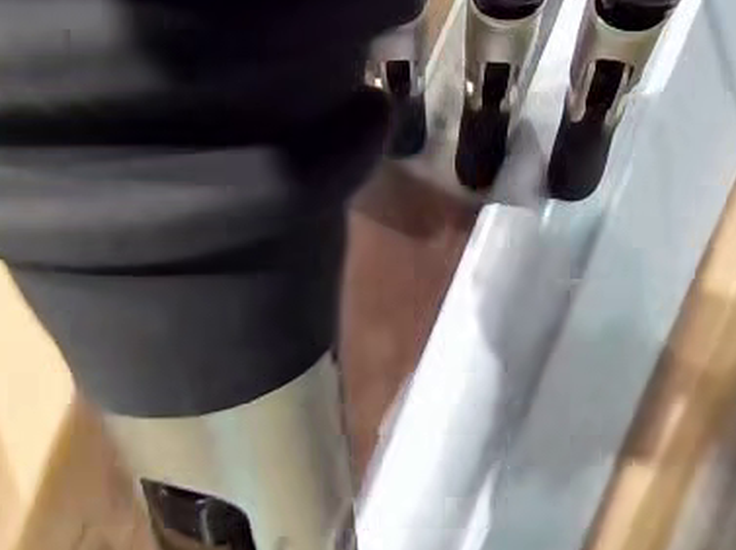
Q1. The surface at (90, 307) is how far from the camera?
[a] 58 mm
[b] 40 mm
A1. a

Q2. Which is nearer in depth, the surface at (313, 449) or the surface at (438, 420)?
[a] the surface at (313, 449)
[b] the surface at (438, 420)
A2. a

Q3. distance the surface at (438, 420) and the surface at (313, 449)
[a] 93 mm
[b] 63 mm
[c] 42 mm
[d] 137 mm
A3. a

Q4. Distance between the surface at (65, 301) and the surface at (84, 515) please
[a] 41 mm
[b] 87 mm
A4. b

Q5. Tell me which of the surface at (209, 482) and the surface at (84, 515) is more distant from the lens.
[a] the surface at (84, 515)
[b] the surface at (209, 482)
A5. a

